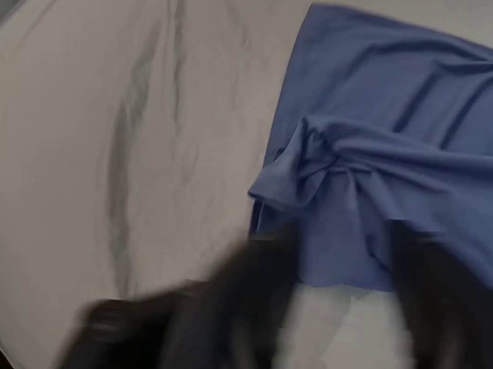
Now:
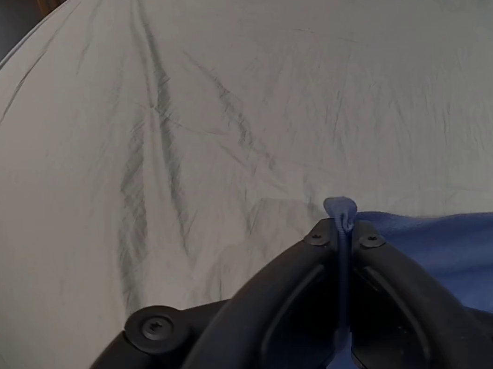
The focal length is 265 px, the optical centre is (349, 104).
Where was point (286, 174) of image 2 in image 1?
[279, 75]
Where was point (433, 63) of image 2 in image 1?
[428, 13]
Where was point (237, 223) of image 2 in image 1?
[229, 108]
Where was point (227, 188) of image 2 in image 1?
[226, 81]
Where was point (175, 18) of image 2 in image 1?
out of view
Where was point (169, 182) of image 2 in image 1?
[176, 75]
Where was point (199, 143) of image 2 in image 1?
[208, 48]
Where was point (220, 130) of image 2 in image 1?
[228, 39]
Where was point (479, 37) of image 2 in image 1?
[478, 2]
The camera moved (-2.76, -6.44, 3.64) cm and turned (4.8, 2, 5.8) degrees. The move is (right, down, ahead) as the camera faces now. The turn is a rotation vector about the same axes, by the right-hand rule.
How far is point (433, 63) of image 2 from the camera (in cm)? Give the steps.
Match in image 1: (428, 13)
Lens distortion: too large to triangulate
Estimated depth: about 38.6 cm
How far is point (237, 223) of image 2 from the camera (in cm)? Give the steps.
Match in image 1: (229, 108)
Lens distortion: too large to triangulate
Estimated depth: about 19.5 cm
